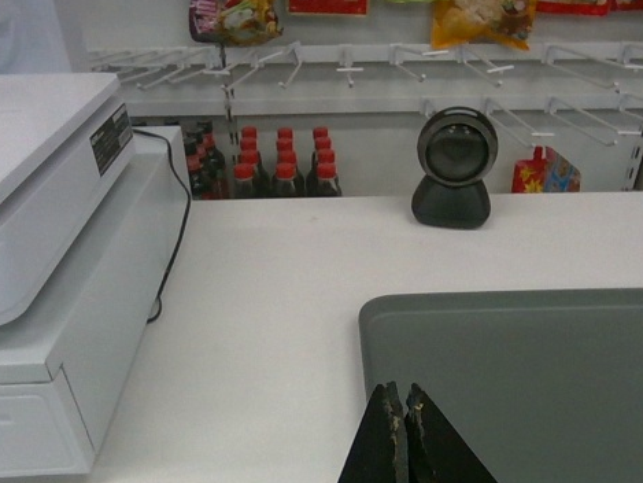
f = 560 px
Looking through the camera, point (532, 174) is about 112.9 cm away.
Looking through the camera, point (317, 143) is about 101.9 cm away.
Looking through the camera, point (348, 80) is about 108.5 cm away.
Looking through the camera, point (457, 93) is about 110.5 cm away.
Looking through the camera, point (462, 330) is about 48.5 cm away.
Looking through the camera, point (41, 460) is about 33.8 cm away.
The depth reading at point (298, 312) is 52.1 cm.
